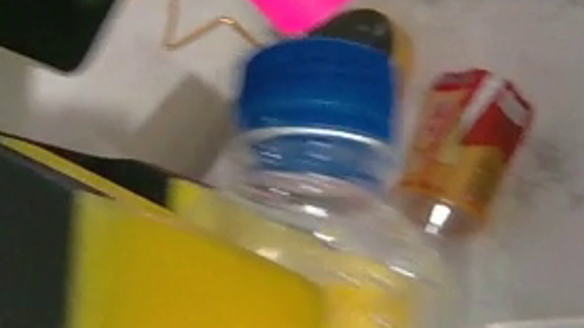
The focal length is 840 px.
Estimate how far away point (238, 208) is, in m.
0.150
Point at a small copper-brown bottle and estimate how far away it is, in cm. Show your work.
Position in the image: (460, 134)
Endpoints: (416, 130), (503, 172)
Apparent size = √((503 − 416)² + (172 − 130)²) = 97 px
Real size ≈ 5.7 cm
Distance = focal length × real size / apparent size = 840 × 5.7 / 97 = 49.4 cm
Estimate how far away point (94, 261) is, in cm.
11.2
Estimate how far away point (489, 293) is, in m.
0.486
